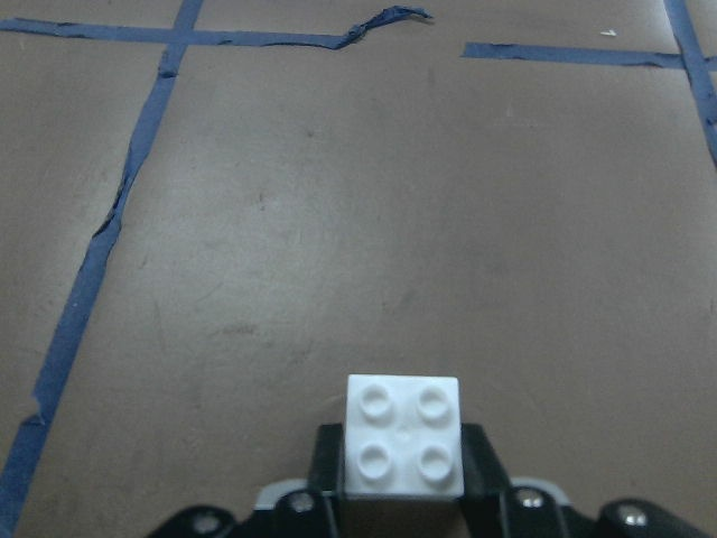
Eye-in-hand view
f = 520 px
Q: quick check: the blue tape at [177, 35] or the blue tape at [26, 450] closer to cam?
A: the blue tape at [26, 450]
